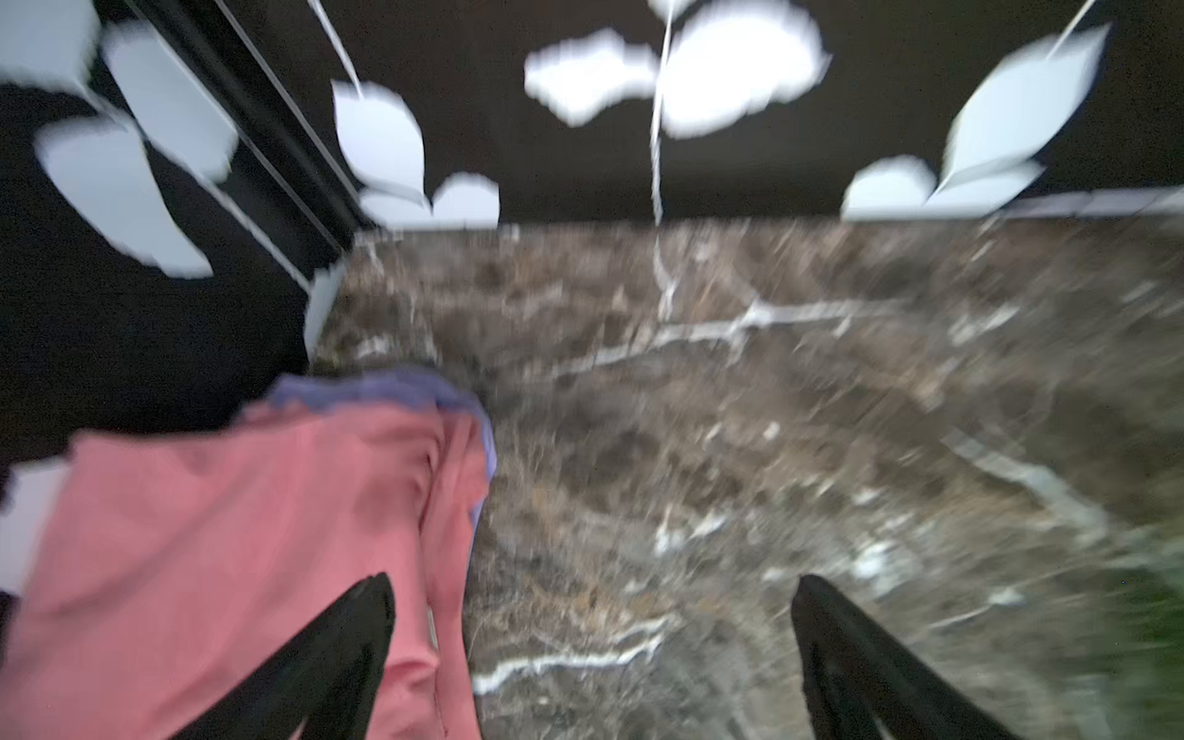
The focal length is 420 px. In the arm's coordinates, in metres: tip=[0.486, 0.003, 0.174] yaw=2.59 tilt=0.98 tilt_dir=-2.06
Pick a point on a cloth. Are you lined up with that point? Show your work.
Cloth: pixel (211, 535)
Where the gripper would land, going straight down: (609, 601)
Offset right in the image ≈ -0.189 m
Offset up in the image ≈ 0.025 m
Image right, in the arm's axes = (cos(yaw), sin(yaw)) = (cos(2.59), sin(2.59)) = (-0.852, 0.524)
Image up, in the arm's axes = (-sin(yaw), cos(yaw)) = (-0.524, -0.852)
Move = offset right × image right + offset up × image up = -0.189 × (-0.852, 0.524) + 0.025 × (-0.524, -0.852) = (0.148, -0.120) m
Target = tip + move = (0.486, 0.003) + (0.148, -0.120) = (0.634, -0.117) m
Length of the move = √(0.148² + (-0.120)²) = 0.191 m
Lined up (within 0.02 m)? 0.191 ≥ 0.02, so no
